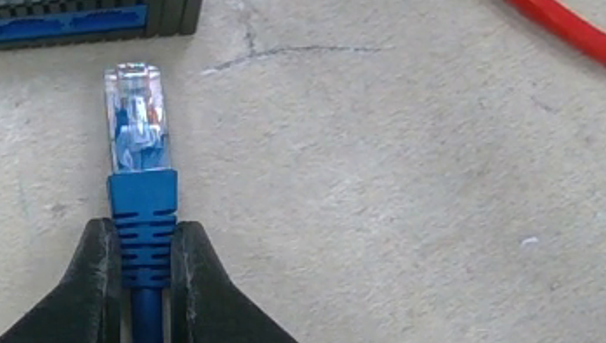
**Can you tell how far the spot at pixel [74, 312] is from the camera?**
About 92 millimetres

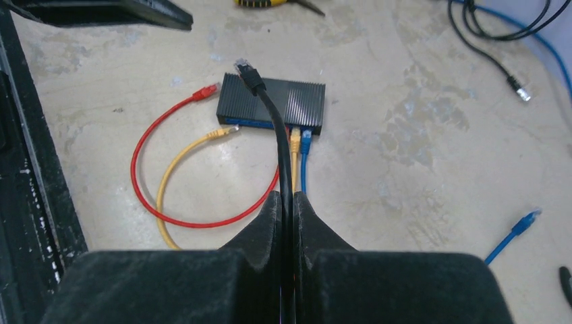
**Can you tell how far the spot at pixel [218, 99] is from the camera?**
About 418 millimetres

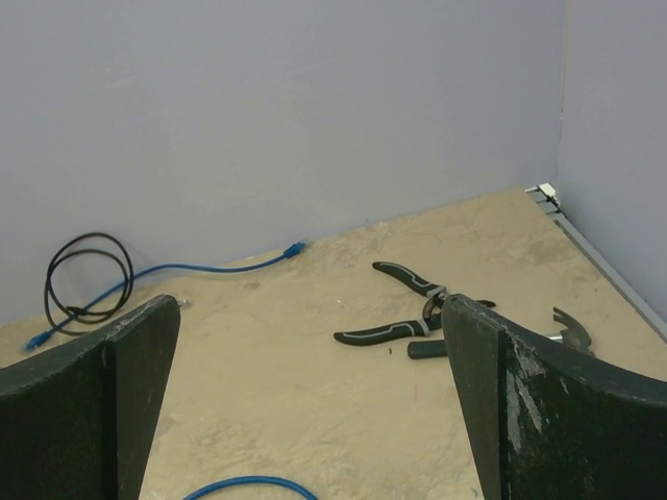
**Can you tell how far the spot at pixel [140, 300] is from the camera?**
About 661 millimetres

